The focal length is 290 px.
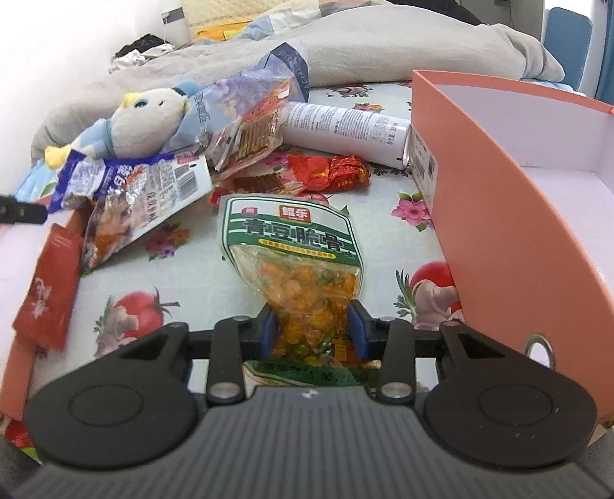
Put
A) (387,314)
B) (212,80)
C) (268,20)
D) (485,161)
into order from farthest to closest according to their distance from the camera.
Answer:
(268,20) > (212,80) > (387,314) > (485,161)

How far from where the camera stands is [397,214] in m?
0.27

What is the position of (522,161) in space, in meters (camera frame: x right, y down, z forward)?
(0.280, -0.111, 0.291)

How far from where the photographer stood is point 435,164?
22.1cm

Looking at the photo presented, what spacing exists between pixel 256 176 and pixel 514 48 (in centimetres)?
80.9

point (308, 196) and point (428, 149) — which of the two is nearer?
point (428, 149)

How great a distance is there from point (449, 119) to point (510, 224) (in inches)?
3.91

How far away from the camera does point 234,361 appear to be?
70 mm

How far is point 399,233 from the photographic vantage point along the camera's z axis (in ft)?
0.82

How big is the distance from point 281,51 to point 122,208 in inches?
13.24

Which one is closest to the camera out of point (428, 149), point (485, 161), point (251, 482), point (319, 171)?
point (251, 482)

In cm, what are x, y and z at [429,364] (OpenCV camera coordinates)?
(7.3, 7.1, 15.6)

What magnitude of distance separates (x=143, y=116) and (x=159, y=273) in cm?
24.3

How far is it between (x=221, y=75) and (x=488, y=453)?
627mm

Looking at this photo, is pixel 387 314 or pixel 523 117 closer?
pixel 387 314

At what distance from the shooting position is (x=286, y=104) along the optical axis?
342 mm

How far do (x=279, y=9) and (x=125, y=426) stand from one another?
114.5cm

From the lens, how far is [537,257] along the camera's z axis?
0.09m

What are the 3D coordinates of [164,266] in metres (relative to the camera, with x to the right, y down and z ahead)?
(-0.136, 0.018, 0.255)

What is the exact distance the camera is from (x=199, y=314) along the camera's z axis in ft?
0.71

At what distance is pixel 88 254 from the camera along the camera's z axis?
26.4 centimetres

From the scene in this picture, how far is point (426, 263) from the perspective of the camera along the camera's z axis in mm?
224

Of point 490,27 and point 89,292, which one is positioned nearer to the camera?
point 89,292
